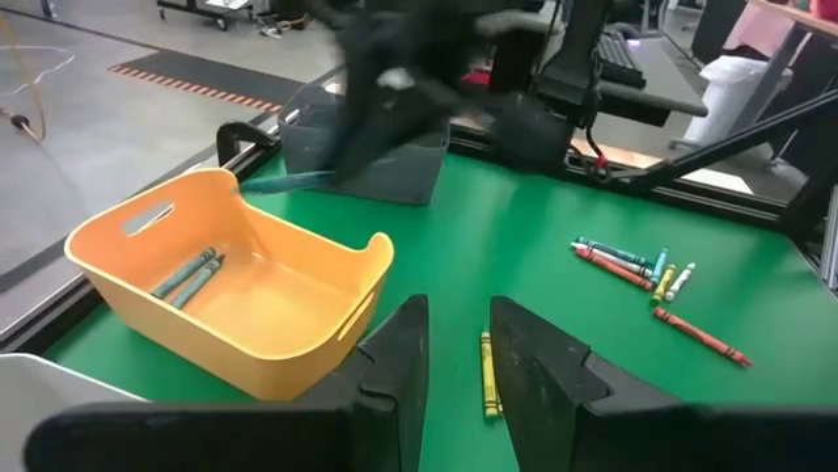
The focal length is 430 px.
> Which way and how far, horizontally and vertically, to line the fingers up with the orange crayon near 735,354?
right by 282mm, then down by 180mm
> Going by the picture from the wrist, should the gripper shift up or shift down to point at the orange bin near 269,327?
down
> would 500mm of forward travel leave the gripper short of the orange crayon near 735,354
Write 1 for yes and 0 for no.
0
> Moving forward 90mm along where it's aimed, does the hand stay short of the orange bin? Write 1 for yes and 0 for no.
1
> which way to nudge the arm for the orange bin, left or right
left
